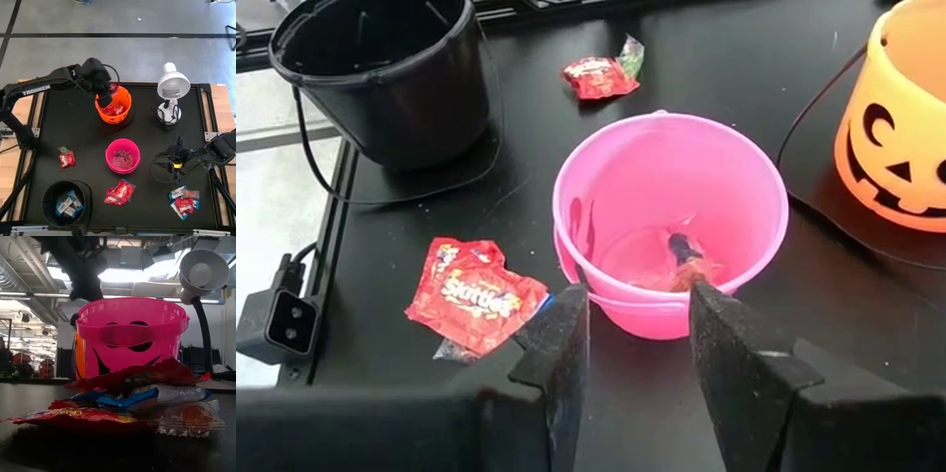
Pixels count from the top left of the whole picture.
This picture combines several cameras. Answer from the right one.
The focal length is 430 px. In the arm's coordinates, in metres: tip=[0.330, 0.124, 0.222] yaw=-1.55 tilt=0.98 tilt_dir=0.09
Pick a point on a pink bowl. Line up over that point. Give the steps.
Pink bowl: at (669, 216)
Where the gripper would land: (652, 446)
Offset right in the picture ≈ 0.028 m
Offset up in the picture ≈ 0.176 m
Picture right, in the arm's axes = (cos(yaw), sin(yaw)) = (cos(-1.55), sin(-1.55)) = (0.021, -1.000)
Picture up, in the arm's axes = (-sin(yaw), cos(yaw)) = (1.000, 0.021)
Move = offset right * picture right + offset up * picture up = 0.028 * (0.021, -1.000) + 0.176 * (1.000, 0.021) = (0.177, -0.024) m
Goal = tip + move = (0.330, 0.124) + (0.177, -0.024) = (0.507, 0.100) m
Distance to move = sqrt(0.177^2 + (-0.024)^2) = 0.179 m
Lined up before moving (within 0.02 m)? 0.179 >= 0.02, so no
